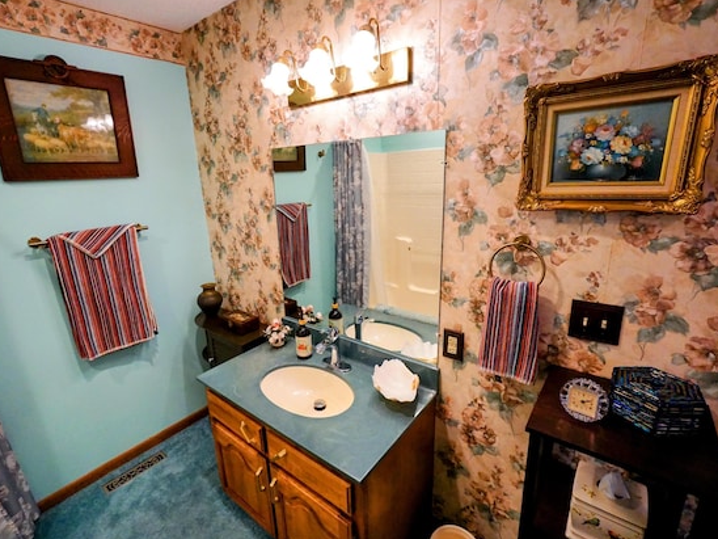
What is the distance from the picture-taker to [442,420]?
146cm

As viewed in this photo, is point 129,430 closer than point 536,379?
No

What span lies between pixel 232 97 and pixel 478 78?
130cm

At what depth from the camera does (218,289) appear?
2.36m

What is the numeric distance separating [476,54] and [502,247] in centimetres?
61

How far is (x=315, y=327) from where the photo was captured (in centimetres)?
180

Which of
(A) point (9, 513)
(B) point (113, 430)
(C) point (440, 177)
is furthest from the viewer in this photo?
(B) point (113, 430)

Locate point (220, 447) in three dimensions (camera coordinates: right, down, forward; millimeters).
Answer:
(-672, 859, 1611)

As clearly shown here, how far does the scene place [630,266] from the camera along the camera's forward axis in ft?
3.29

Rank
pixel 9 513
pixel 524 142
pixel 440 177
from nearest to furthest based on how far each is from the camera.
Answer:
pixel 524 142
pixel 440 177
pixel 9 513

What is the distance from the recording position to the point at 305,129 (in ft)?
5.08

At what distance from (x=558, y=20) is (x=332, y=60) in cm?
77

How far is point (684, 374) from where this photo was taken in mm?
991

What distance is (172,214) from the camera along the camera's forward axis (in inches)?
81.2

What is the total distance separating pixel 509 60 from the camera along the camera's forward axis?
3.43 feet

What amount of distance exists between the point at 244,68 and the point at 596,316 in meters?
1.84

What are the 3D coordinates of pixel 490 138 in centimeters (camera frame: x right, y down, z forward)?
(42, -42, 112)

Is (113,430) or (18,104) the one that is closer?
(18,104)

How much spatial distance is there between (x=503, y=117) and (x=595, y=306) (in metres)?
0.63

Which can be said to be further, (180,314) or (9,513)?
(180,314)

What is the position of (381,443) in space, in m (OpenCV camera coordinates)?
(0.07, 0.58, 1.14)

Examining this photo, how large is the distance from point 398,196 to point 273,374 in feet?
3.27

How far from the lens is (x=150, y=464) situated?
2.01 metres
